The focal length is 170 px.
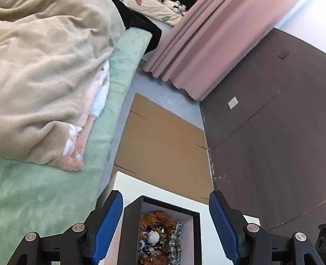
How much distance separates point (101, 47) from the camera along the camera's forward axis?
1.389 ft

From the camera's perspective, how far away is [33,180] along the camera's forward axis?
0.188 metres

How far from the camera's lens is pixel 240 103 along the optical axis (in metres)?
1.280

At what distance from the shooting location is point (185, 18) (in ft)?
3.880

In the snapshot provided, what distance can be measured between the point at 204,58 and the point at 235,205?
123.2 centimetres

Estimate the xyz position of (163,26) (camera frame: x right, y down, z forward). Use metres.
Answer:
(-0.002, -0.937, 1.332)

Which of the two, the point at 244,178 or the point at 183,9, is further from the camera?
the point at 183,9

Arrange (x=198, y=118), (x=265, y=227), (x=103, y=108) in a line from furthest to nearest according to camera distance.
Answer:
(x=198, y=118) > (x=265, y=227) > (x=103, y=108)

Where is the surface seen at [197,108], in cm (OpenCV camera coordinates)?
(36.6, -25.0, 179.3)

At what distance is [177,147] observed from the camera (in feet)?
3.866

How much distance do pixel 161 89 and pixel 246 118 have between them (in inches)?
31.73

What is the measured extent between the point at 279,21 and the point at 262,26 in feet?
0.769

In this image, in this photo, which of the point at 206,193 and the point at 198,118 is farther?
the point at 198,118

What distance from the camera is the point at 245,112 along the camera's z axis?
1.186 m

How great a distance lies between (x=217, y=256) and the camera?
27.4cm

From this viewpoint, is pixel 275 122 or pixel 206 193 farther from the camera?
pixel 206 193

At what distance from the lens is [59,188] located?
208mm

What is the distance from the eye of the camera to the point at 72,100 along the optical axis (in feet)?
0.943

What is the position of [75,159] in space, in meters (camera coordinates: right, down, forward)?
(-0.131, 0.038, 0.234)

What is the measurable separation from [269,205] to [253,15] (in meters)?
1.463

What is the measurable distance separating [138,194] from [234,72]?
1.604 m

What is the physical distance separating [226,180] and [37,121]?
109.7 centimetres

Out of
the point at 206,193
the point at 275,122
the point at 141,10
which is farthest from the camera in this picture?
the point at 141,10
